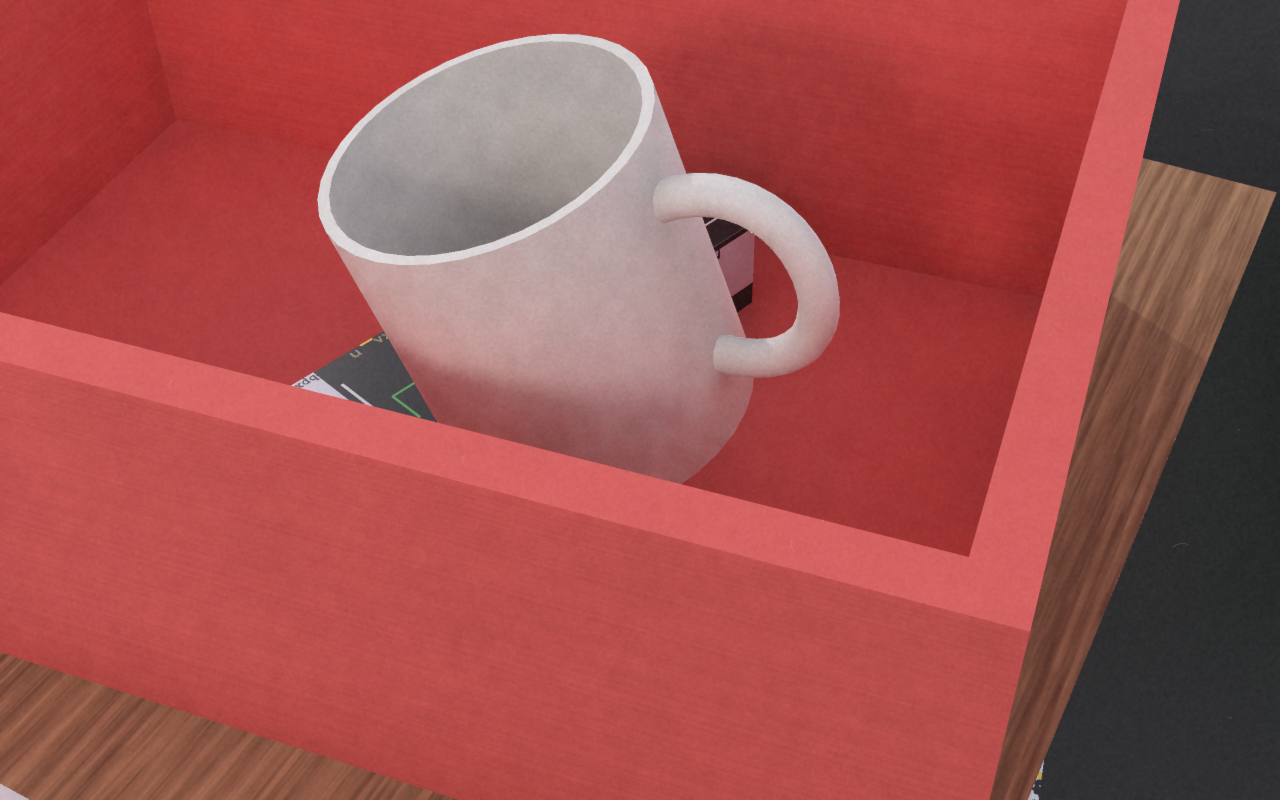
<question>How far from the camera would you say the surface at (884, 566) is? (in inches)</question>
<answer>About 11.6 in</answer>
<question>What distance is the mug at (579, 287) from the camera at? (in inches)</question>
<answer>About 13.9 in</answer>
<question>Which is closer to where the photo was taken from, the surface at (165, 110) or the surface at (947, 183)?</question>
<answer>The surface at (947, 183)</answer>
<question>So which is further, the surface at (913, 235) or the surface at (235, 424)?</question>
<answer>The surface at (913, 235)</answer>
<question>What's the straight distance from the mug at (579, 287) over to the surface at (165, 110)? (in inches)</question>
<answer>About 13.0 in</answer>
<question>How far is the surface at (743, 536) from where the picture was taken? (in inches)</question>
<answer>About 11.8 in</answer>
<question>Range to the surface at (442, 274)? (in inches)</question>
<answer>About 13.6 in</answer>
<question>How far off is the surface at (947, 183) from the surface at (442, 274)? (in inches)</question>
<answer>About 9.1 in</answer>
